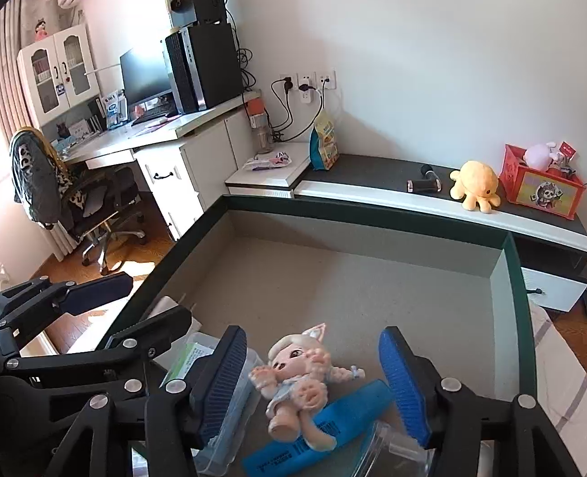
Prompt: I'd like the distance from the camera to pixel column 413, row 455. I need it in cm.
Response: Pixel column 413, row 455 is at a depth of 8.6 cm.

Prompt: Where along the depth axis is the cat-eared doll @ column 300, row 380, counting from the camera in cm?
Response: Seen from the camera, the cat-eared doll @ column 300, row 380 lies at a depth of 12.9 cm.

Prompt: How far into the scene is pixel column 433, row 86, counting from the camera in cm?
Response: In this image, the depth of pixel column 433, row 86 is roughly 85.3 cm.

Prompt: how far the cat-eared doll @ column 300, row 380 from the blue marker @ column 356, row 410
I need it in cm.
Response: The actual distance between the cat-eared doll @ column 300, row 380 and the blue marker @ column 356, row 410 is close to 4.1 cm.

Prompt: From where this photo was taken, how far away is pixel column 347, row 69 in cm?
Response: Along the camera's viewing axis, pixel column 347, row 69 is 95.8 cm out.

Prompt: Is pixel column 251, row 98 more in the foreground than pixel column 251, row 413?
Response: no

